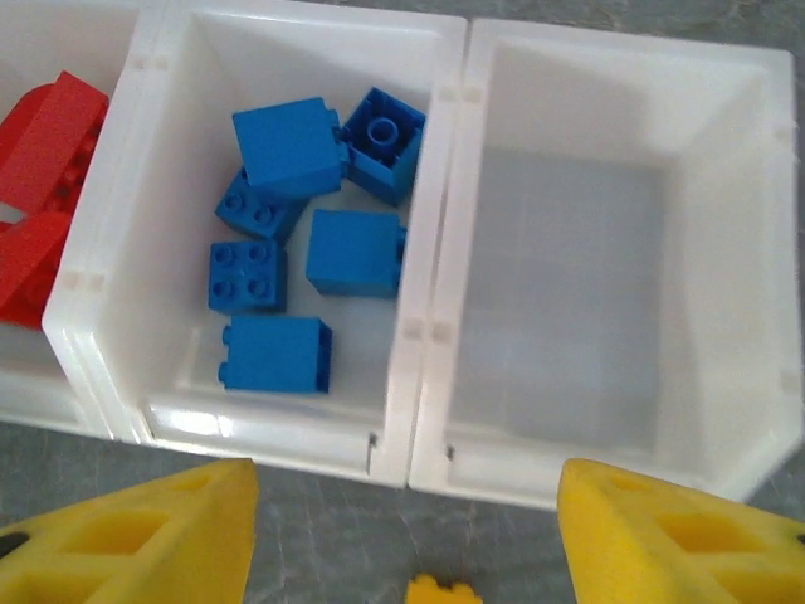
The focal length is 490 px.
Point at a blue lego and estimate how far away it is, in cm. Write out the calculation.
Location: (294, 154)
Endpoints: (282, 105), (306, 198)
Span in pixels = sqrt((306 - 282)^2 + (198 - 105)^2) = 96 px
True span ≈ 4.0 cm
Depth = focal length * true span / span in pixels = 490 * 4.0 / 96 = 20.4 cm
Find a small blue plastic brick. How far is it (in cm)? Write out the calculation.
Location: (356, 248)
Endpoints: (353, 294), (358, 211)
Span in pixels = sqrt((358 - 353)^2 + (294 - 211)^2) = 83 px
True span ≈ 3.8 cm
Depth = focal length * true span / span in pixels = 490 * 3.8 / 83 = 22.4 cm
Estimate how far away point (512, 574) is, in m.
0.215
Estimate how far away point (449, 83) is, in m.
0.183
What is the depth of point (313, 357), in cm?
20.5
